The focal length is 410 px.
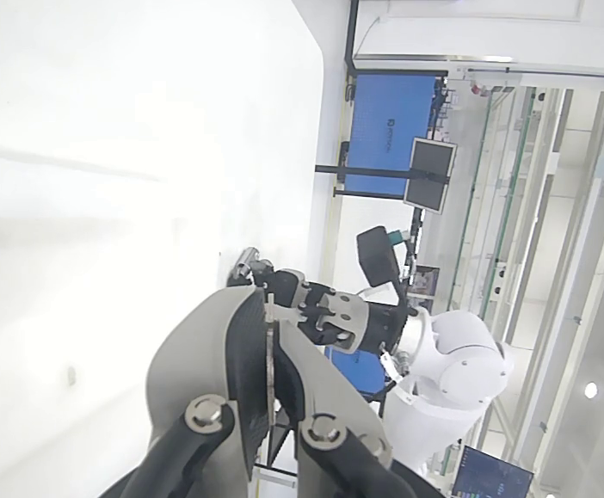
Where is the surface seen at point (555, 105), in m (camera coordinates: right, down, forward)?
(2.835, -1.602, 5.030)

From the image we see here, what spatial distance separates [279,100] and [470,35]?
427.4 cm

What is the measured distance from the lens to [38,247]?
0.607 ft

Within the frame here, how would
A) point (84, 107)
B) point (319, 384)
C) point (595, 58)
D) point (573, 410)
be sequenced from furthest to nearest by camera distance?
point (573, 410) > point (595, 58) > point (84, 107) > point (319, 384)

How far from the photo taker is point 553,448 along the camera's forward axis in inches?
199.03

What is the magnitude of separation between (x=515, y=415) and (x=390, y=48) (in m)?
4.705

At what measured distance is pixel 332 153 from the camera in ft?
14.412

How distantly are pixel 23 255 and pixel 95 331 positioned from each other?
0.220 ft

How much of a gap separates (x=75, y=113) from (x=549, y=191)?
5.974 m

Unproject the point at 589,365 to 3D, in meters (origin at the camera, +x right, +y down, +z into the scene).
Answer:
(3.401, 1.362, 4.865)

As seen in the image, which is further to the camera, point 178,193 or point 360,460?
point 178,193

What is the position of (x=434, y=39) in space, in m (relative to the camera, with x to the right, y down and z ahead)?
(1.227, -1.931, 4.211)

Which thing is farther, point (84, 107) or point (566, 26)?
point (566, 26)

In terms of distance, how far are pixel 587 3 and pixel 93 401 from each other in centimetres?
502.0

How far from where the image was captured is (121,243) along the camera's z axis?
0.828 ft

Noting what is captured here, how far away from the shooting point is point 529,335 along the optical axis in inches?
216.48

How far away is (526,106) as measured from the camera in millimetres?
5231

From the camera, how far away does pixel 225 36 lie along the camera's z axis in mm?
395

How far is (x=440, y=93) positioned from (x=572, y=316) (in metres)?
3.005

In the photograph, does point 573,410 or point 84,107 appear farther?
point 573,410

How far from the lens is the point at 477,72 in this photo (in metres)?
4.327

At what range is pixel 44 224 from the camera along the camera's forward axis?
192mm

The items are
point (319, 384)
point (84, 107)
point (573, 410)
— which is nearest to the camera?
point (319, 384)
